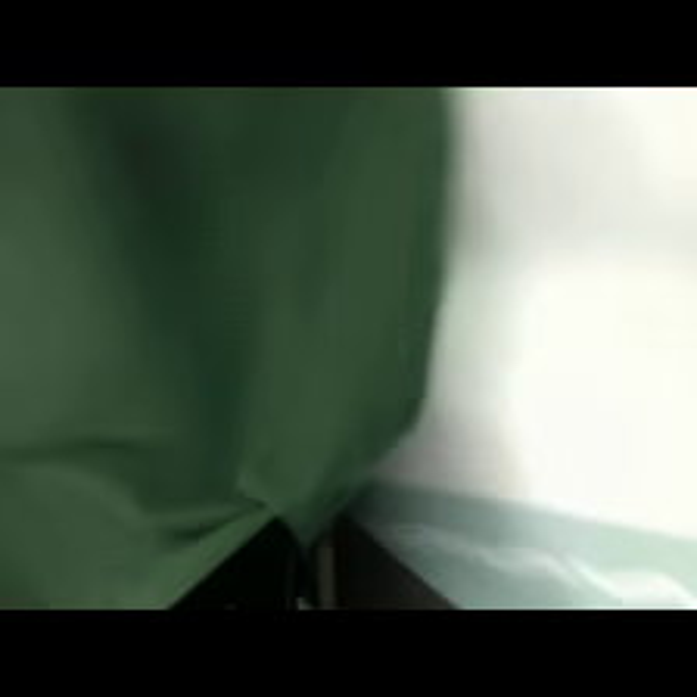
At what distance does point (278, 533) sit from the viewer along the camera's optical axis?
0.17 metres

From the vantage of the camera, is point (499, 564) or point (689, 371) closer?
point (689, 371)

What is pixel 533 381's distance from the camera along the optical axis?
213 mm

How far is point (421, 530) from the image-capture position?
255mm

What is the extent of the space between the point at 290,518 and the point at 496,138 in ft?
0.38

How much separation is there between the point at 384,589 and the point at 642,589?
12.0 centimetres

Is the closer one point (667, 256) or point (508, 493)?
point (667, 256)

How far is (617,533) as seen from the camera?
8.52 inches

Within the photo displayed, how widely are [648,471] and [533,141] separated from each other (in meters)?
0.10

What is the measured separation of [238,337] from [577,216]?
101 millimetres

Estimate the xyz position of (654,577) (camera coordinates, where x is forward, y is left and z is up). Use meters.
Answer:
(0.214, -0.105, -0.057)

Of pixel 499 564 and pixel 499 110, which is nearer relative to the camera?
pixel 499 110

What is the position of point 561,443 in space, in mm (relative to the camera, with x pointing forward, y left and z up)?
(217, -79, -17)

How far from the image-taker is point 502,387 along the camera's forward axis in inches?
8.66

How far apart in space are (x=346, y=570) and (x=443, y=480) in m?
0.10

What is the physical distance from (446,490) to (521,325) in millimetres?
66

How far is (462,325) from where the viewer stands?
21.8cm

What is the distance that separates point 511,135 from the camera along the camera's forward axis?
0.19 meters

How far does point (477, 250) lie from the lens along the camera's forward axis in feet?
0.68

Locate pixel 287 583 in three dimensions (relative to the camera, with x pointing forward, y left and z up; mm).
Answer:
(157, 3, -43)

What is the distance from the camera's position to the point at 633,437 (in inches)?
8.02
